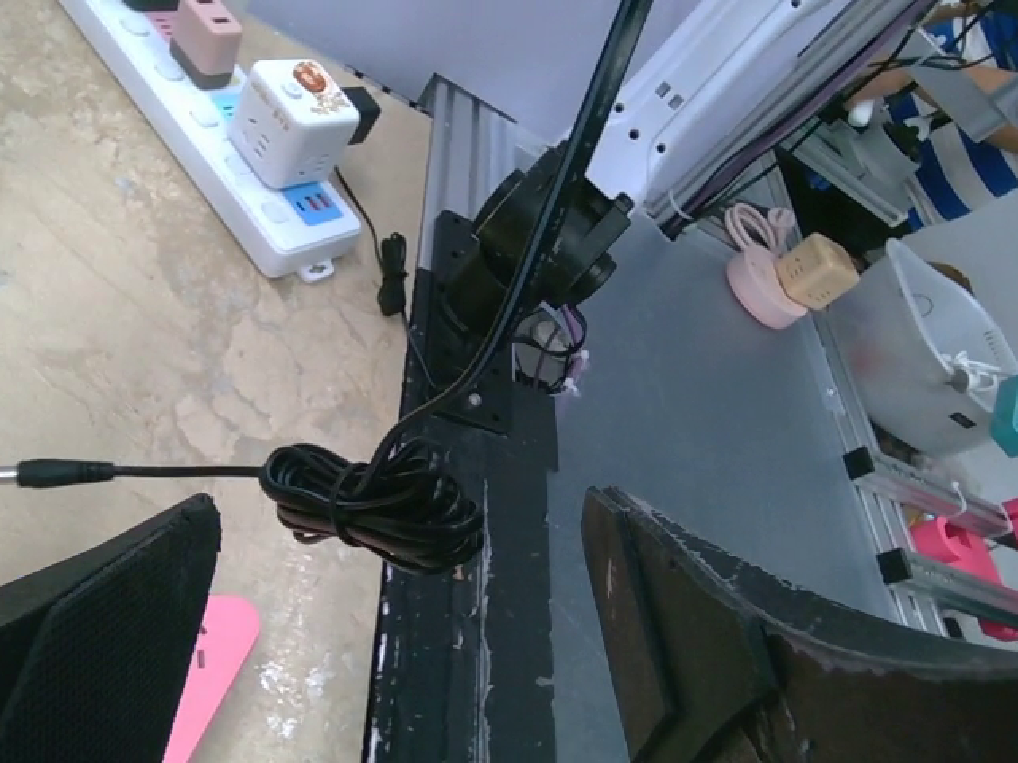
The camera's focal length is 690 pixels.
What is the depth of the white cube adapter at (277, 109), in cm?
42.4
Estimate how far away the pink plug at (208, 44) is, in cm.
48.0
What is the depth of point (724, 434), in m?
0.628
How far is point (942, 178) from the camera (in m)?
1.267
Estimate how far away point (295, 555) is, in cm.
36.6
